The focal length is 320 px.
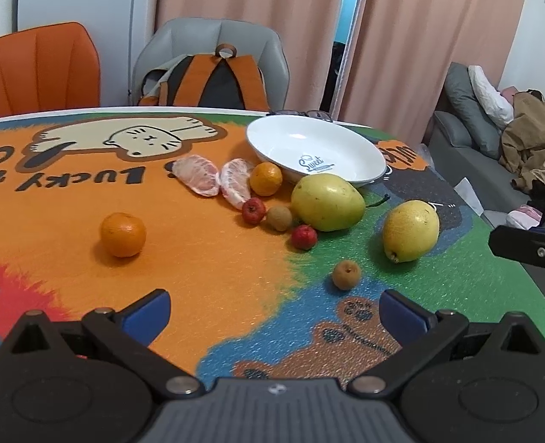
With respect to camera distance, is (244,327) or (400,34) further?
(400,34)

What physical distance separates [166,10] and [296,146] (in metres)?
1.28

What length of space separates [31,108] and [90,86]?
23.4cm

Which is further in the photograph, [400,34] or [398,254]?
[400,34]

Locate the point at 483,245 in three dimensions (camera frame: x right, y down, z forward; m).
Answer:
(0.305, 0.036, 0.388)

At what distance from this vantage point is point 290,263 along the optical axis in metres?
0.30

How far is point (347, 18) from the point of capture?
4.888 feet

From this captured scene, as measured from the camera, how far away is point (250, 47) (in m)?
0.87

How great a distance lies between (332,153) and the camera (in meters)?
0.50

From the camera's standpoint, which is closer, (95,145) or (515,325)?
(515,325)

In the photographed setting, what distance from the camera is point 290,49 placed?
151.7 centimetres

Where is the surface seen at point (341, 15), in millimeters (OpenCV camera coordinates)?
(384, -1160, 1493)

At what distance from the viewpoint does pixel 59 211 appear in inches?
11.65

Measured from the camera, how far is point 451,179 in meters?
1.79

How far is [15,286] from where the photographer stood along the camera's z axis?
0.694 feet

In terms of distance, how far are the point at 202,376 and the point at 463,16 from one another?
2354 mm

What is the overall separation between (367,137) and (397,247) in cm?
37.7
